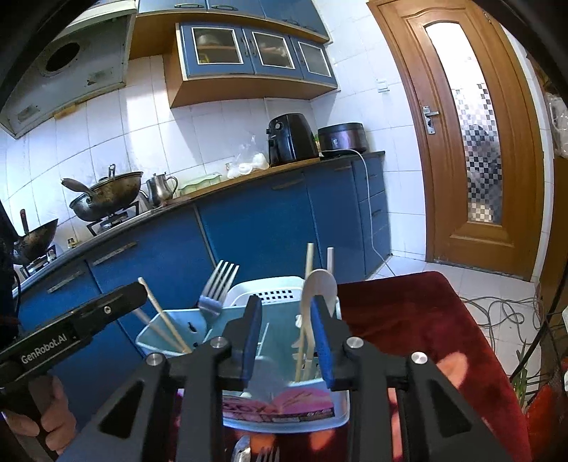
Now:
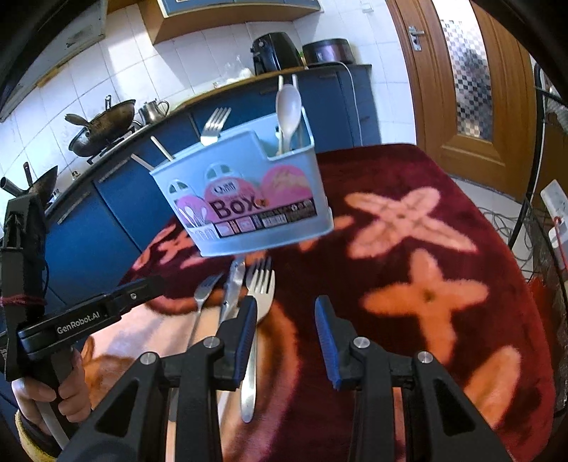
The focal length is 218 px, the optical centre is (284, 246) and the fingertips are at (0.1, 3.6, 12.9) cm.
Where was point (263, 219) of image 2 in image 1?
[273, 418]
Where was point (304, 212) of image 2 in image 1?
[320, 415]
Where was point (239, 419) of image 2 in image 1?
out of view
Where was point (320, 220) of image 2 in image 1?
[337, 418]
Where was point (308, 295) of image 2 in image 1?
out of view
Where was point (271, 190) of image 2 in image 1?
[286, 404]
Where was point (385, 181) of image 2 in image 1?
[410, 344]
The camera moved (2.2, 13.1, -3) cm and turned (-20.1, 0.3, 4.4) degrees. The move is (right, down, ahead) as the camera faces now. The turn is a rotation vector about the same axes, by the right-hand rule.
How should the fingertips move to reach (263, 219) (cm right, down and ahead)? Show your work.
Same point in image 1: (273, 418)
Lens distortion: too large to triangulate
Estimated depth ≈ 24.0 cm
Right of the camera = (x - centre x) * depth / focal length = (263 - 284) * 24.0 / 218 = -2.3 cm
Down from the camera = (y - centre y) * depth / focal length = (219 - 246) * 24.0 / 218 = -3.0 cm
Offset = (right, down, depth) - fingertips = (-2.3, -3.0, 24.0) - (0.1, 3.6, 12.9) = (-2.4, -6.6, 11.1) cm
Between the fingers? no
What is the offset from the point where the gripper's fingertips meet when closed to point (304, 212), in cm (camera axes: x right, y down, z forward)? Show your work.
Same point in image 1: (320, 415)
Lens distortion: too large to triangulate
Estimated depth ≈ 23.4 cm
Right of the camera = (x - centre x) * depth / focal length = (304 - 284) * 23.4 / 218 = 2.1 cm
Down from the camera = (y - centre y) * depth / focal length = (212 - 246) * 23.4 / 218 = -3.6 cm
Offset = (right, down, depth) - fingertips = (2.1, -3.6, 23.4) - (0.1, 3.6, 12.9) = (2.0, -7.2, 10.5) cm
Between the fingers? no
